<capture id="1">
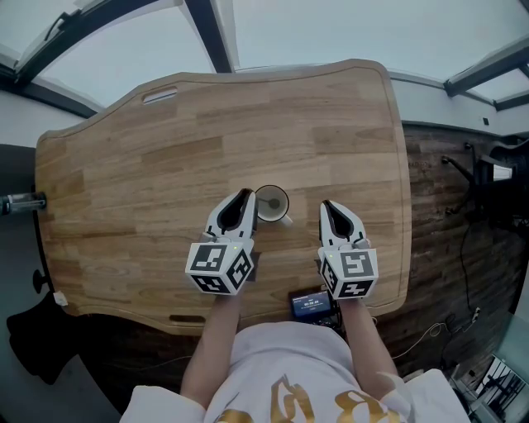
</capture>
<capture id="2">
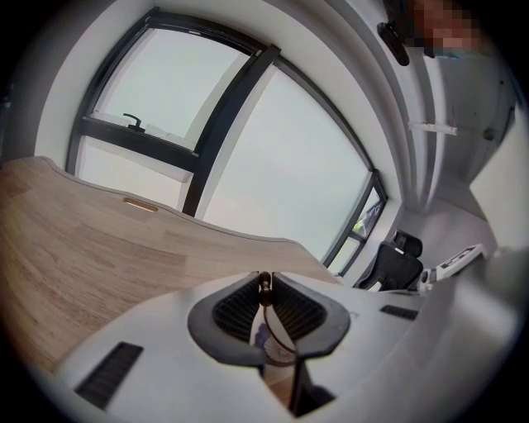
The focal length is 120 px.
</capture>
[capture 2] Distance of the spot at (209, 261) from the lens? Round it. That's 24 centimetres.
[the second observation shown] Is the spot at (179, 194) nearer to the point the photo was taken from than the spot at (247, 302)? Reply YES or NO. NO
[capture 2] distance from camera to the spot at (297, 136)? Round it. Estimated at 81 centimetres.
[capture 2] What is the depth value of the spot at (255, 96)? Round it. Around 62 centimetres.
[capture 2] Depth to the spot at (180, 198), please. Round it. Looks like 64 centimetres.
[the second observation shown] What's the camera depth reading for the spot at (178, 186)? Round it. Looks like 63 centimetres.
